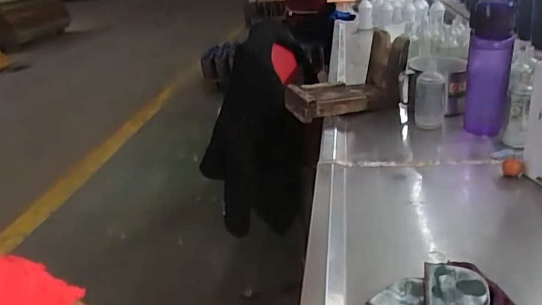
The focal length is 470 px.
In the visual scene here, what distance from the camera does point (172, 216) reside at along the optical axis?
1.985m

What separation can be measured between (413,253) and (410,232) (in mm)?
43

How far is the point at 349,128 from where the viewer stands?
88.3cm

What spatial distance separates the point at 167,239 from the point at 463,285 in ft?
5.240

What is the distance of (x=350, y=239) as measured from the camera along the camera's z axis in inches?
22.28

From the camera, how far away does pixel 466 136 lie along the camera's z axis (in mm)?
787

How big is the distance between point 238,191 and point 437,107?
2.470 feet

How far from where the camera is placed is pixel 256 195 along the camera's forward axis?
153.8 centimetres

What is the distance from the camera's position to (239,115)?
1.437m

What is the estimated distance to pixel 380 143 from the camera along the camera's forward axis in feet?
2.726

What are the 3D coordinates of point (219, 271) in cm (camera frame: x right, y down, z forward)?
(-15.8, 39.8, 165.2)

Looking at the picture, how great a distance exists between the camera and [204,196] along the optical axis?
2078 millimetres

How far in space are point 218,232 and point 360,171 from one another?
1.147 m

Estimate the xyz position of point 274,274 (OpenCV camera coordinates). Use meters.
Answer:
(0.021, 0.384, 1.525)

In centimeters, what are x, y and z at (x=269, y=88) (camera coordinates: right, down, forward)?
(0.4, -18.1, 134.8)

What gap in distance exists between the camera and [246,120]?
1.439 metres
